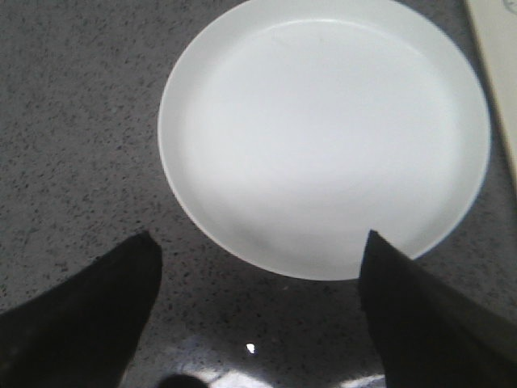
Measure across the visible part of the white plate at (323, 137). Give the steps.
Actual size ≈ 19.1 cm
Edge pixels: (157, 140), (489, 140)
Size in the image = 489 - 157 = 332 px
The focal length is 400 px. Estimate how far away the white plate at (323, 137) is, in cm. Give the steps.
Distance from the camera = focal length * actual size / size in the image = 400 * 19.1 / 332 = 23.0 cm
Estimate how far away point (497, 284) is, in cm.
20.5
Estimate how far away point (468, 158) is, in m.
0.229
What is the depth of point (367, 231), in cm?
22.1
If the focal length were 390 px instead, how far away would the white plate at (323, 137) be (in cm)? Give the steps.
Distance from the camera = focal length * actual size / size in the image = 390 * 19.1 / 332 = 22.4 cm
